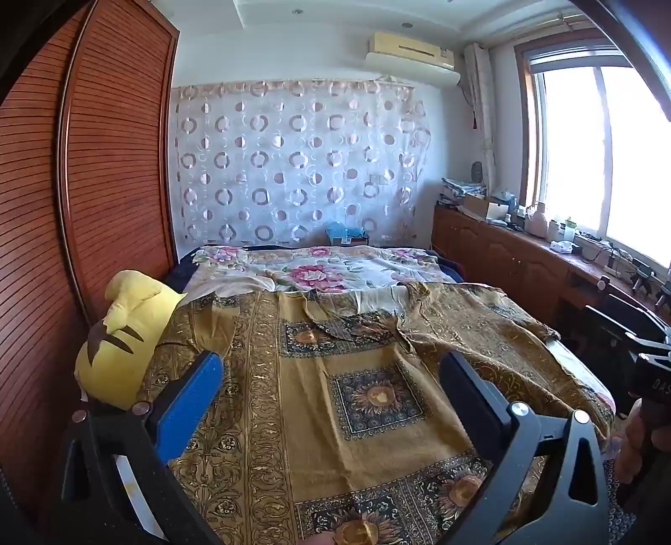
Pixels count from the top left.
- Let me know the depth of the golden-brown patterned garment located at column 335, row 377.
- 29.6 cm
